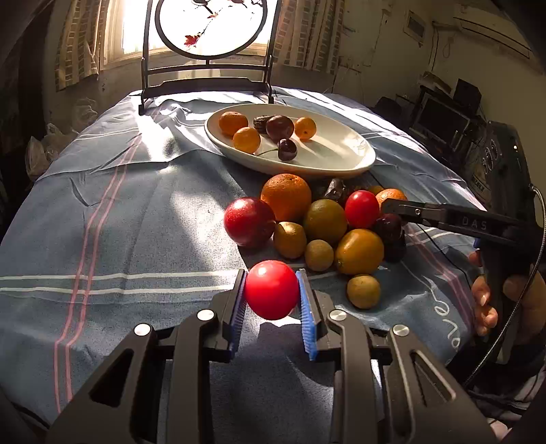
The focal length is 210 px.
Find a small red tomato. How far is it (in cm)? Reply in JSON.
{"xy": [272, 290], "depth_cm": 9.8}
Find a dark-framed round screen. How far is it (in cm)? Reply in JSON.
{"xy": [208, 51], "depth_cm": 39.4}
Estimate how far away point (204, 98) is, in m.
0.480
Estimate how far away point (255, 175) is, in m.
0.229
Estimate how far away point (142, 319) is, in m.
0.107
